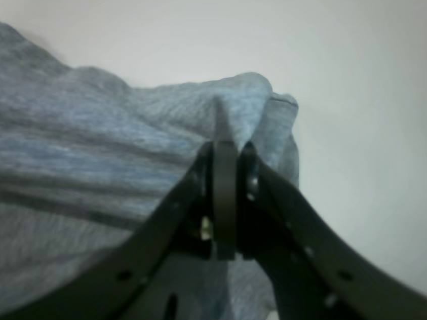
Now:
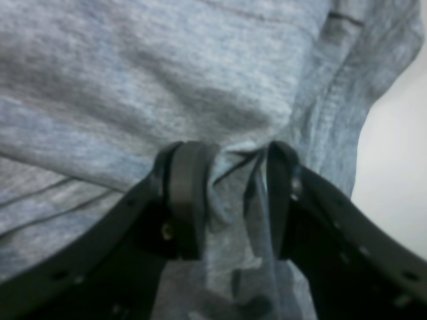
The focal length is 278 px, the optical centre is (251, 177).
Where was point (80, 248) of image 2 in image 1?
on the gripper
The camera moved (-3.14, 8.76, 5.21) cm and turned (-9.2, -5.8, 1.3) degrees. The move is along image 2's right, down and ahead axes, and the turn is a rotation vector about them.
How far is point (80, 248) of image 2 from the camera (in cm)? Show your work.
Same point in image 1: it moves with the camera, so can't triangulate
Estimated depth ≈ 6.0 cm
